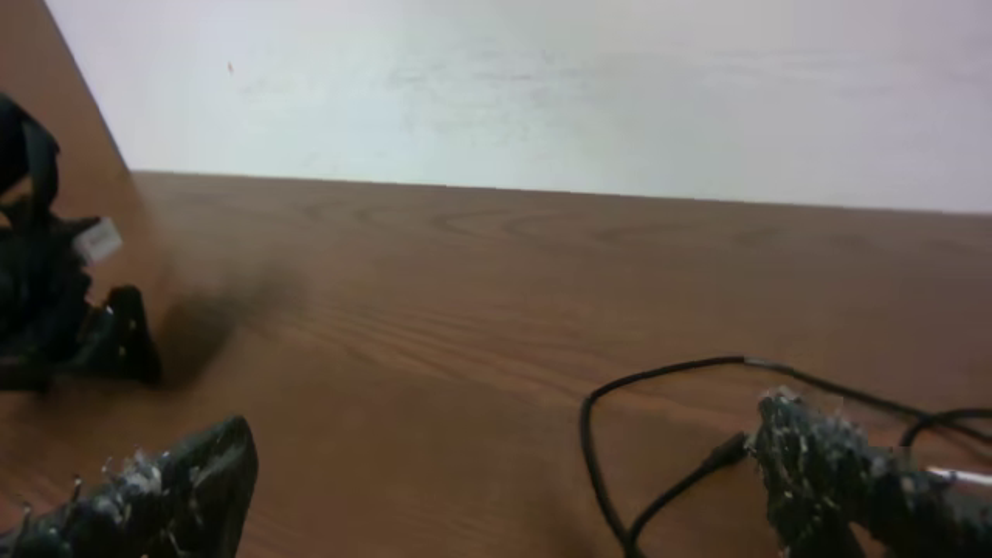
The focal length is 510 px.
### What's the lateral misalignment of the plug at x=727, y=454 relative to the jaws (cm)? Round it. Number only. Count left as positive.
-13

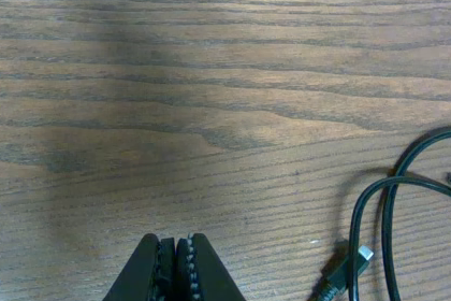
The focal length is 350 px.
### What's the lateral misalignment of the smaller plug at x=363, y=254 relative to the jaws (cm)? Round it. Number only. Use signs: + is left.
-10

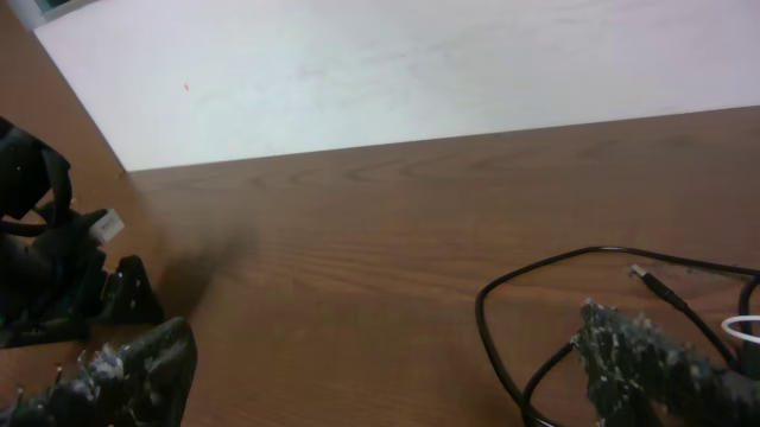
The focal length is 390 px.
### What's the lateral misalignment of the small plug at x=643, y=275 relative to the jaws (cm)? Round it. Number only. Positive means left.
-20

